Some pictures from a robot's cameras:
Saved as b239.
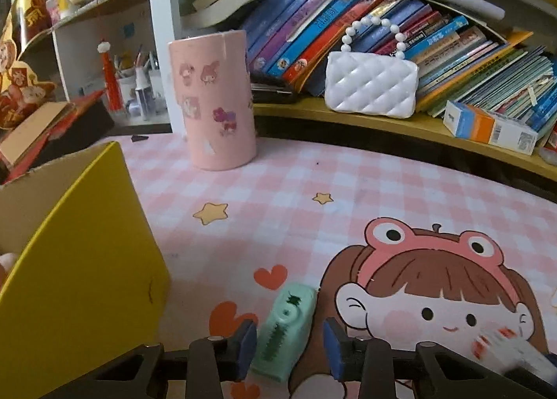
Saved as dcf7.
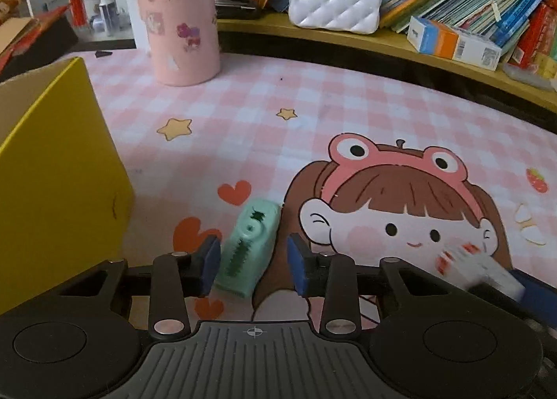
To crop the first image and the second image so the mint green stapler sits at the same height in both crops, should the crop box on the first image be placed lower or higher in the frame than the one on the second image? lower
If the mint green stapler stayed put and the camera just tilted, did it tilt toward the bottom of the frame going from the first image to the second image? yes
